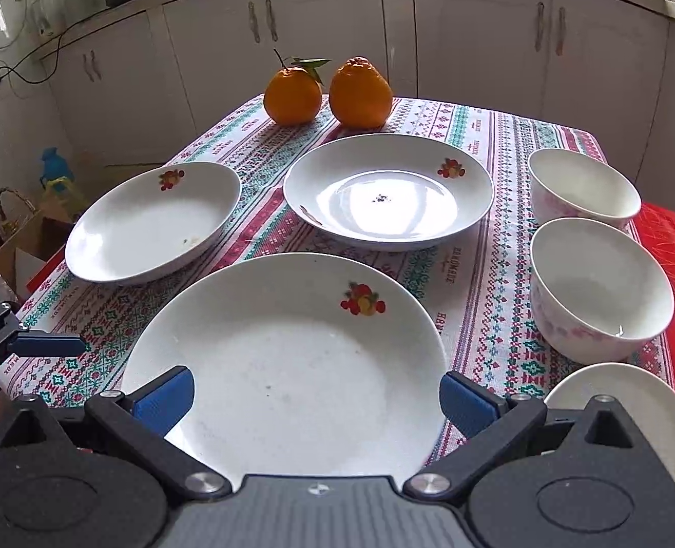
i need the depth for the spot at pixel (278, 139)
(1) 22.8 centimetres
(2) 47.3 centimetres
(3) 203.9 centimetres
(4) 98.2 centimetres
2
I want to know how far the spot at pixel (126, 38) is from the camera.
(1) 109.1 centimetres
(2) 197.1 centimetres
1
Which is the more distant of the spot at pixel (212, 23) and the spot at pixel (608, 167)?
(1) the spot at pixel (608, 167)
(2) the spot at pixel (212, 23)
2
